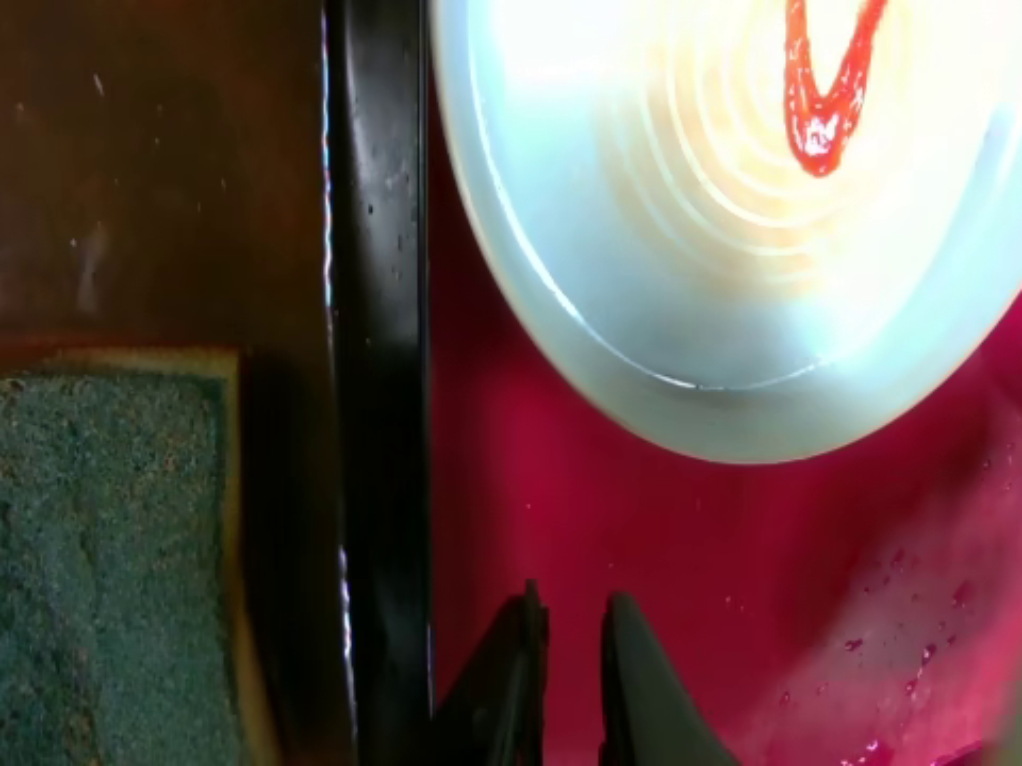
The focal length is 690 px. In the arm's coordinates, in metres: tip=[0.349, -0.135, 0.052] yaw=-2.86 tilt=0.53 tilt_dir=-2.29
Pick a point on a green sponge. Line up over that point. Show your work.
Green sponge: at (64, 541)
Going straight down, the gripper lands at: (447, 497)
Gap right in the picture ≈ -0.063 m
Gap up in the picture ≈ 0.009 m (measured in the arm's xy plane; from this camera angle, the point appears below the landing spot)
Picture right, in the arm's axes = (cos(yaw), sin(yaw)) = (cos(-2.86), sin(-2.86)) = (-0.961, -0.278)
Picture up, in the arm's axes = (-sin(yaw), cos(yaw)) = (0.278, -0.961)
Move = gap right · picture right + gap up · picture up = -0.063 · (-0.961, -0.278) + 0.009 · (0.278, -0.961) = (0.063, 0.009) m
New position = tip + move = (0.349, -0.135) + (0.063, 0.009) = (0.412, -0.126) m
Length of the move = √(0.063² + 0.009²) = 0.064 m
Already lined up (within 0.02 m)? 0.064 ≥ 0.02, so no
